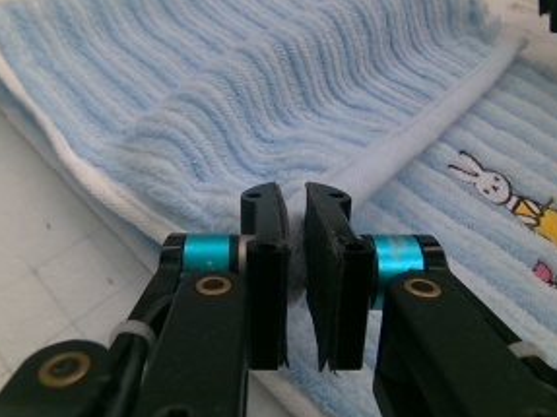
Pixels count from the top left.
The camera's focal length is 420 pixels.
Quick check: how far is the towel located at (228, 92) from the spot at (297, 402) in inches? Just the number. 4.6
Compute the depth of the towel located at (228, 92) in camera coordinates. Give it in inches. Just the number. 6.7
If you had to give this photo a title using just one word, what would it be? Towel
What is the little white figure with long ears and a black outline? It is a cartoon rabbit.
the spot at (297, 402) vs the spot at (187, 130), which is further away spot at (187, 130)
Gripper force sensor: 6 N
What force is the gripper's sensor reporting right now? The gripper force sensor reads 6 N.
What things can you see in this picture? I can see a black gripper with teal parts, a ribbed light blue towel with cartoon decorations, and a pale tiled surface.
